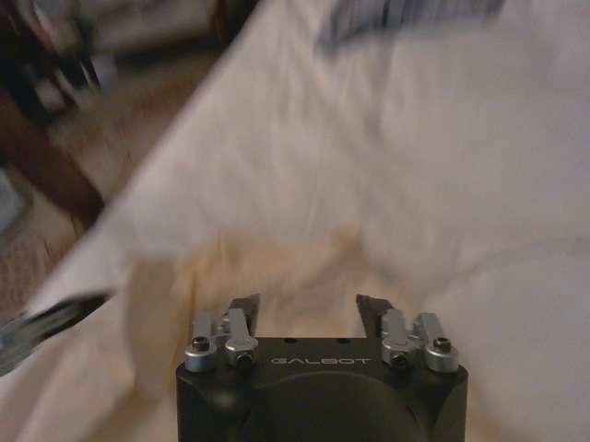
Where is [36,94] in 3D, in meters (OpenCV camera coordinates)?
(-2.246, -1.144, 3.142)

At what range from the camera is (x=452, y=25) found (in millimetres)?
776

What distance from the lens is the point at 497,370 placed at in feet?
1.047

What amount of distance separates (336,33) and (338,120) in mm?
331

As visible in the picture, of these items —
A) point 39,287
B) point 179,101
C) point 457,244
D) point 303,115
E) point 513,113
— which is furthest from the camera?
point 179,101

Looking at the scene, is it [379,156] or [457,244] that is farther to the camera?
[379,156]

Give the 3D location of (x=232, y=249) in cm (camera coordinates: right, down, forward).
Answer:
(-8.0, 3.4, 49.0)

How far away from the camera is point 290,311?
1.361 feet

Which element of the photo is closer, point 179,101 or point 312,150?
point 312,150

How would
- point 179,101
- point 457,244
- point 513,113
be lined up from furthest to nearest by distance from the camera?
point 179,101 > point 513,113 > point 457,244

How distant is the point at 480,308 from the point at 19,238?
7.824 feet

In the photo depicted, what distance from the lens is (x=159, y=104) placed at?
2.708 m

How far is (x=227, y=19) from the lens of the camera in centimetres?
275.3

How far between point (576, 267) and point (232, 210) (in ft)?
1.456

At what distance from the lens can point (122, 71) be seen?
11.736 ft

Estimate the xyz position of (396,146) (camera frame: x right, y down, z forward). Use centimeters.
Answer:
(16.5, -12.1, 56.5)

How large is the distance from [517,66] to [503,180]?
28.5 cm

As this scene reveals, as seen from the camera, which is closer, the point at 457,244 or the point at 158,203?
the point at 457,244

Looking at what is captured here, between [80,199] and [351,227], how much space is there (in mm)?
614

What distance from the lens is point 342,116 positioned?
0.644 m

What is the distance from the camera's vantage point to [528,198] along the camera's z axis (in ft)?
1.414

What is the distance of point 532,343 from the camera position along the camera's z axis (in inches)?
12.83

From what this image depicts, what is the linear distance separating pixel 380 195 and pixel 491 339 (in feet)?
0.776
